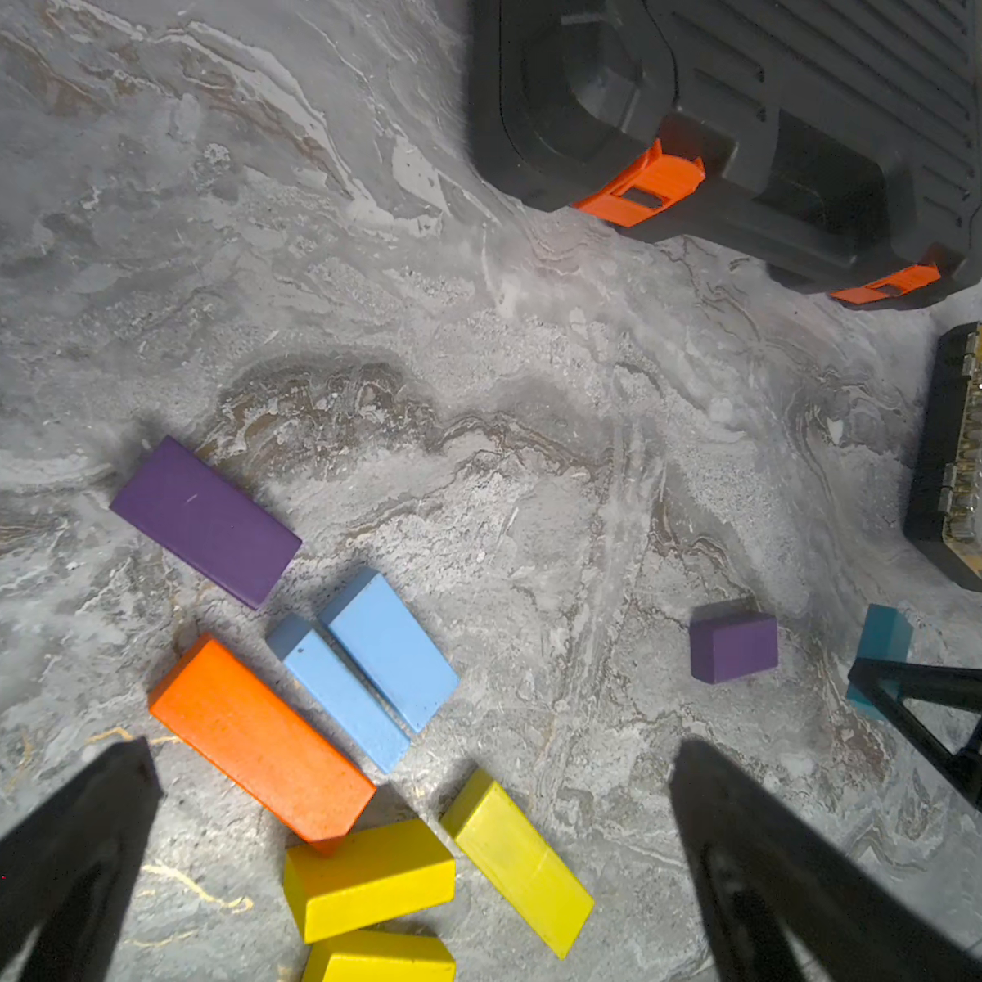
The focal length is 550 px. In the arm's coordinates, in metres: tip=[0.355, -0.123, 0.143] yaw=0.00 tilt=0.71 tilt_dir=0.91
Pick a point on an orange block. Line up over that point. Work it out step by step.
Orange block: at (214, 704)
Where the gripper would land: (254, 629)
Error right in the picture ≈ -0.016 m
Error up in the picture ≈ -0.020 m
Picture right, in the arm's axes = (cos(yaw), sin(yaw)) = (cos(0.00), sin(0.00)) = (1.000, 0.000)
Picture up, in the arm's axes = (-sin(yaw), cos(yaw)) = (0.000, 1.000)
Move = error right * picture right + error up * picture up = -0.016 * (1.000, 0.000) + (-0.020) * (0.000, 1.000) = (-0.016, -0.020) m
Goal = tip + move = (0.355, -0.123) + (-0.016, -0.020) = (0.339, -0.143) m
Distance to move = sqrt((-0.016)^2 + (-0.020)^2) = 0.026 m
Lined up already (within 0.02 m)? 0.026 >= 0.02, so no
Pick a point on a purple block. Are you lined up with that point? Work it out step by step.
Purple block: at (204, 520)
Where the gripper would land: (254, 629)
Error right in the picture ≈ -0.021 m
Error up in the picture ≈ 0.039 m
Picture right, in the arm's axes = (cos(yaw), sin(yaw)) = (cos(0.00), sin(0.00)) = (1.000, 0.000)
Picture up, in the arm's axes = (-sin(yaw), cos(yaw)) = (0.000, 1.000)
Move = error right * picture right + error up * picture up = -0.021 * (1.000, 0.000) + 0.039 * (0.000, 1.000) = (-0.021, 0.039) m
Goal = tip + move = (0.355, -0.123) + (-0.021, 0.039) = (0.334, -0.084) m
Distance to move = sqrt((-0.021)^2 + 0.039^2) = 0.044 m
Lined up (within 0.02 m)? 0.044 >= 0.02, so no
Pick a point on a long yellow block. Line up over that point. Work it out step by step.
Long yellow block: at (509, 850)
Where the gripper would land: (254, 629)
Error right in the picture ≈ 0.111 m
Error up in the picture ≈ -0.099 m
Picture right, in the arm's axes = (cos(yaw), sin(yaw)) = (cos(0.00), sin(0.00)) = (1.000, 0.000)
Picture up, in the arm's axes = (-sin(yaw), cos(yaw)) = (0.000, 1.000)
Move = error right * picture right + error up * picture up = 0.111 * (1.000, 0.000) + (-0.099) * (0.000, 1.000) = (0.111, -0.099) m
Goal = tip + move = (0.355, -0.123) + (0.111, -0.099) = (0.466, -0.222) m
Distance to move = sqrt(0.111^2 + (-0.099)^2) = 0.149 m
Lined up already (within 0.02 m)? 0.149 >= 0.02, so no
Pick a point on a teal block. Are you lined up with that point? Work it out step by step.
Teal block: at (885, 632)
Where the gripper would land: (254, 629)
Error right in the picture ≈ 0.394 m
Error up in the picture ≈ -0.033 m
Picture right, in the arm's axes = (cos(yaw), sin(yaw)) = (cos(0.00), sin(0.00)) = (1.000, 0.000)
Picture up, in the arm's axes = (-sin(yaw), cos(yaw)) = (0.000, 1.000)
Move = error right * picture right + error up * picture up = 0.394 * (1.000, 0.000) + (-0.033) * (0.000, 1.000) = (0.394, -0.033) m
Goal = tip + move = (0.355, -0.123) + (0.394, -0.033) = (0.749, -0.156) m
Distance to move = sqrt(0.394^2 + (-0.033)^2) = 0.395 m
Lined up (within 0.02 m)? 0.395 >= 0.02, so no
